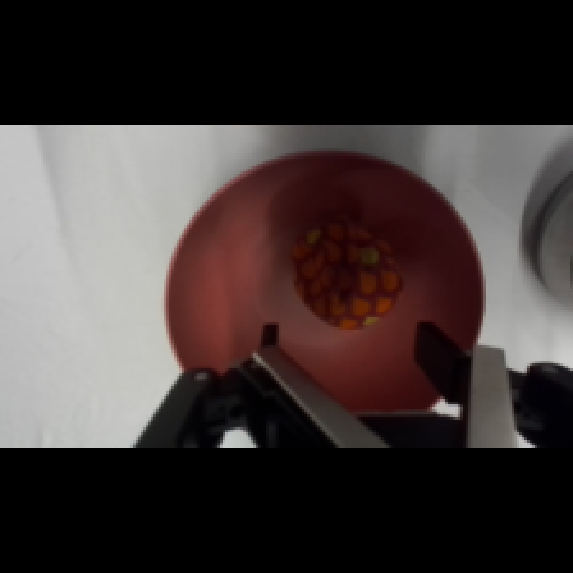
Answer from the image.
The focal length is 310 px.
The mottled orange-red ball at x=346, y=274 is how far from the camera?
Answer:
About 20.5 centimetres
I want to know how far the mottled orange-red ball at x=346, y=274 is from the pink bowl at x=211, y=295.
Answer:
About 9.0 centimetres
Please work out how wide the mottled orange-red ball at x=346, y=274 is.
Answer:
About 7.3 centimetres
